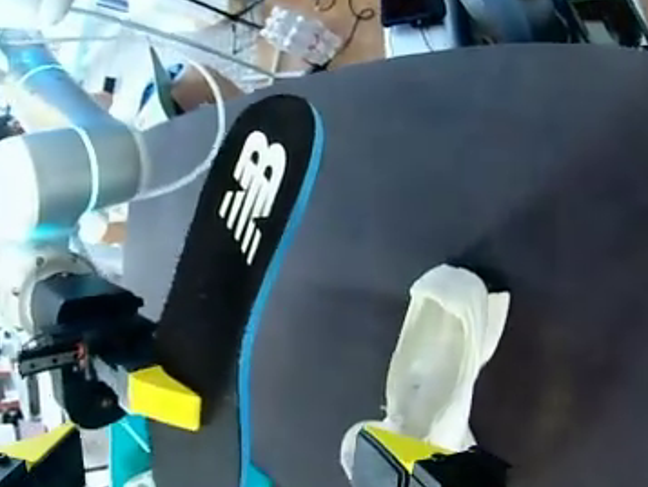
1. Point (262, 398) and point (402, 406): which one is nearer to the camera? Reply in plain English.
Between point (262, 398) and point (402, 406), the one closer to the camera is point (402, 406).
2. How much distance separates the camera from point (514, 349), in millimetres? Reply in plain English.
The camera sees point (514, 349) at a depth of 359 millimeters.
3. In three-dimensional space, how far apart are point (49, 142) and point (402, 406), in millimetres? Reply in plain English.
Measured point to point, point (49, 142) and point (402, 406) are 415 millimeters apart.
